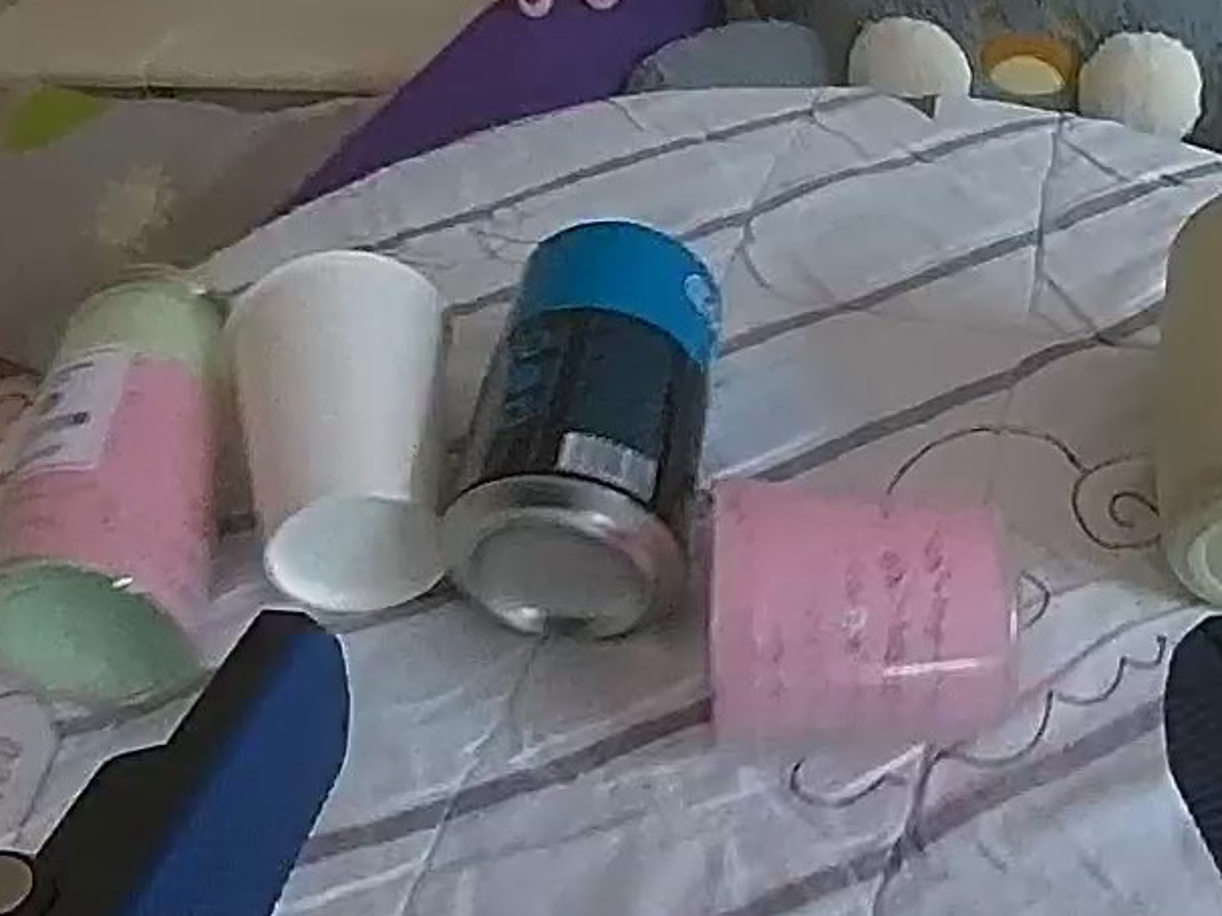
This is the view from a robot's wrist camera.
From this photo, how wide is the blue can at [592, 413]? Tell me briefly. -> Close to 5.9 centimetres.
